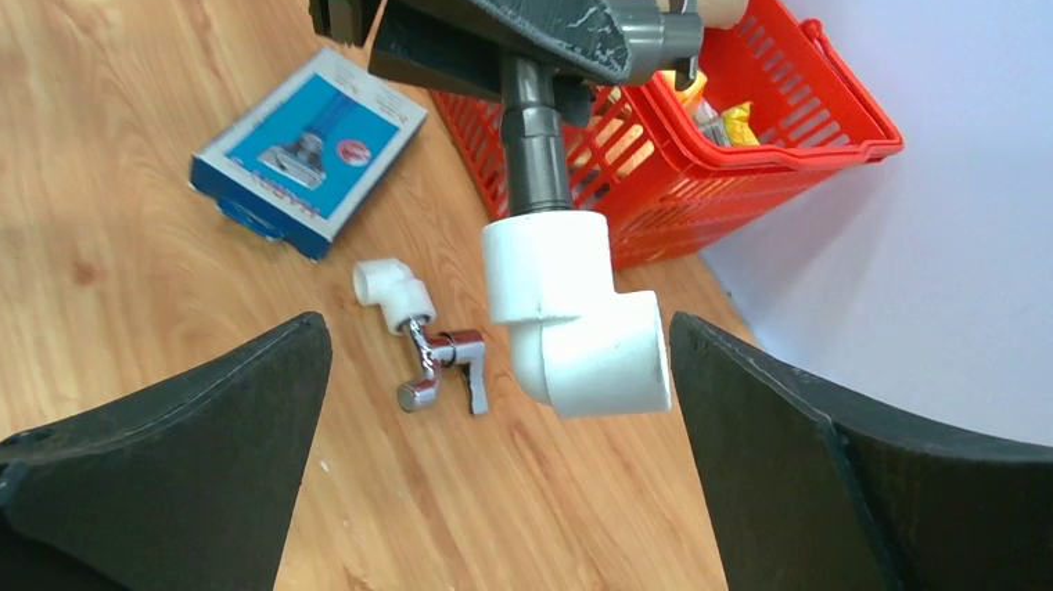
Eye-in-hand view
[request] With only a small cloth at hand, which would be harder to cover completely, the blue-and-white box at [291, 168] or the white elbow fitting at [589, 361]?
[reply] the blue-and-white box
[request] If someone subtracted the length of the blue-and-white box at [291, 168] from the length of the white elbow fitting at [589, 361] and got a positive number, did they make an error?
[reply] yes
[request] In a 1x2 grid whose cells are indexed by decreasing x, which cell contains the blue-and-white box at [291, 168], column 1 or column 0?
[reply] column 1
